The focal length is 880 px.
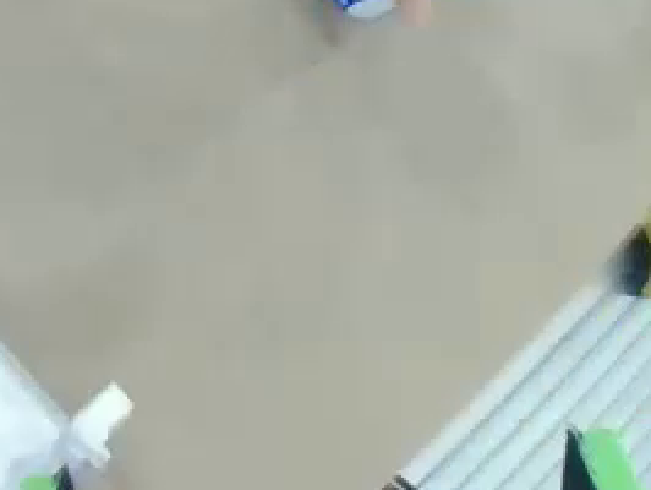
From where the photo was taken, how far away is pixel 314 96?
0.503 metres

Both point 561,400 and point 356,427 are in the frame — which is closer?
point 356,427

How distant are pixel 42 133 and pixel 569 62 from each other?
13.75 inches

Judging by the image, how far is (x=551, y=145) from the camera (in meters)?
0.576

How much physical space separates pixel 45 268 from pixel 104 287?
3.3cm

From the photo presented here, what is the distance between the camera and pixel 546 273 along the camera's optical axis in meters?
0.579

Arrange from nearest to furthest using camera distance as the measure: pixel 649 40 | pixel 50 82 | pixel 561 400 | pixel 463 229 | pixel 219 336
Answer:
pixel 50 82 < pixel 219 336 < pixel 463 229 < pixel 649 40 < pixel 561 400

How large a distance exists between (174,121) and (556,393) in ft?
1.497

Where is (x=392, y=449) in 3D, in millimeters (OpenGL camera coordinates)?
(42, -126, -535)

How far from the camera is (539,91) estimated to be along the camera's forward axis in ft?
1.871

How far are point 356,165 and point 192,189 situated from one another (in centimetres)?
10.1

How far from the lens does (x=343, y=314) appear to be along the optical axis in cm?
51.7

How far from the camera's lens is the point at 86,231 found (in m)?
0.452

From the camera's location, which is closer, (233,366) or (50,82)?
(50,82)

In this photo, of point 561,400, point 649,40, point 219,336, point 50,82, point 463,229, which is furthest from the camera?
point 561,400

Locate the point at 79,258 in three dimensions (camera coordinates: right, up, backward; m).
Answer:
(-0.129, -0.007, -0.451)

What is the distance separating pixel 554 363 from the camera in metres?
0.760

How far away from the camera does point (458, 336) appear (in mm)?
552

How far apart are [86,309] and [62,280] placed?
2.0 cm

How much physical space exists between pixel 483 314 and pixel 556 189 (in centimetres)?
10.0

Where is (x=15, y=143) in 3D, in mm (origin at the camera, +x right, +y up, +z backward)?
(-159, 52, -435)

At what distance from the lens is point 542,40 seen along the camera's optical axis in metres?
0.569
